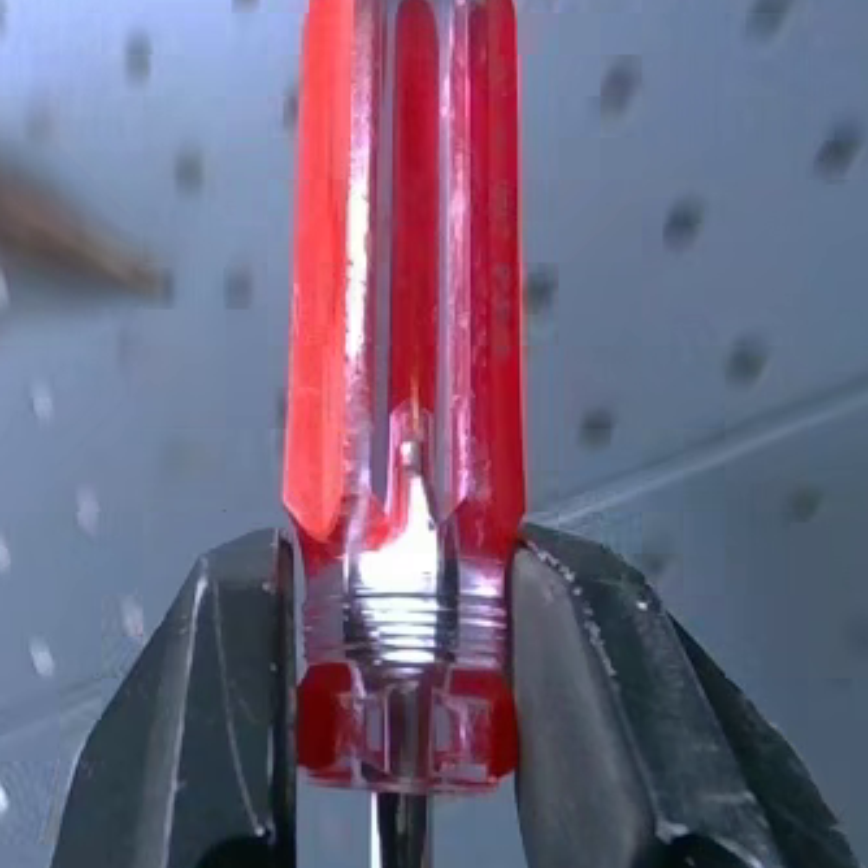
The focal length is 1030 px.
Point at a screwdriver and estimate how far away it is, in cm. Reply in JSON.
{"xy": [404, 378], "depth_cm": 10.2}
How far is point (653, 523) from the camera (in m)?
0.17
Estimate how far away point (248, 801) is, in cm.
6.6
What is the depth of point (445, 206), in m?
0.11
